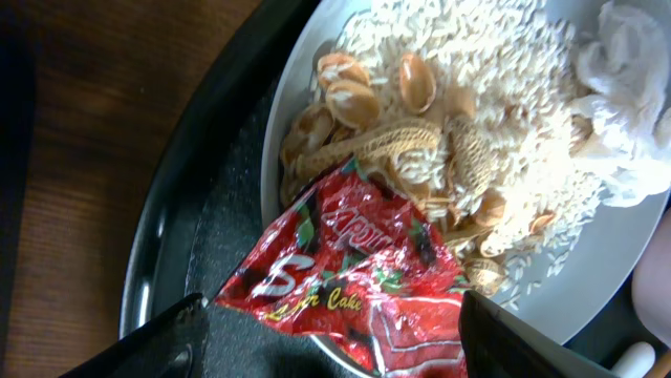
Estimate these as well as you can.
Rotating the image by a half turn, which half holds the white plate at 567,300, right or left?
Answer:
Left.
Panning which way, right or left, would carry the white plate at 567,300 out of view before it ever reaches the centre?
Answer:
Left.
